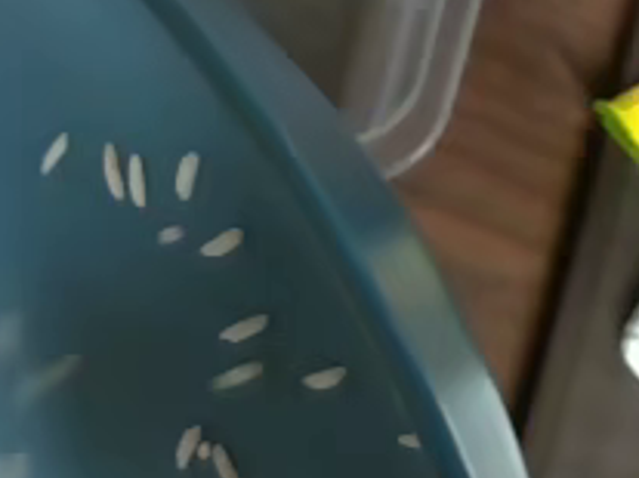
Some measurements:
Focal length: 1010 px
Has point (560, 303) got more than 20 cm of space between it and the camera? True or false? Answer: True.
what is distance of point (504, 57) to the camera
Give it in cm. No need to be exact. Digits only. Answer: 30
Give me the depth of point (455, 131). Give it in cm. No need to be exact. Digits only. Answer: 29
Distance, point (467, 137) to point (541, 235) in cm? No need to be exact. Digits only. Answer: 4
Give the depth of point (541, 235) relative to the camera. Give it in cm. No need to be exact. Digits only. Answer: 29
